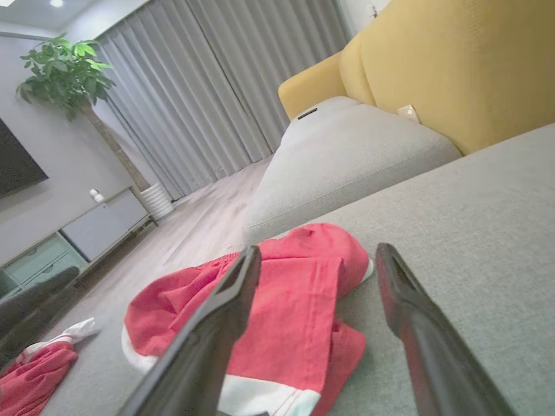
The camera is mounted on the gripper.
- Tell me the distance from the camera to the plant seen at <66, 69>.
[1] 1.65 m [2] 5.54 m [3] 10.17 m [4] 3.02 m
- 4
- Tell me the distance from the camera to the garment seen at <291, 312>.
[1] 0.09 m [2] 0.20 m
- 2
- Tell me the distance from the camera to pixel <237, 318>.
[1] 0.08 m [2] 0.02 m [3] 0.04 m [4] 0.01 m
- 1
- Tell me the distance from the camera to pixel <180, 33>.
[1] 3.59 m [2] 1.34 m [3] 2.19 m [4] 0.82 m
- 1
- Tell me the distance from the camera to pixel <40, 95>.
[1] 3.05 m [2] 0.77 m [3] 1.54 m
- 1
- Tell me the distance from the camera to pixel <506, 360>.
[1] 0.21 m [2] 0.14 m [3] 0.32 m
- 2
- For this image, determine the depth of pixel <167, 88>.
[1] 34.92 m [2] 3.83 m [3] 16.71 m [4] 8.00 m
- 2
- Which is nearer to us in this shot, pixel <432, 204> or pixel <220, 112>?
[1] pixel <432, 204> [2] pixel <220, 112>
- 1
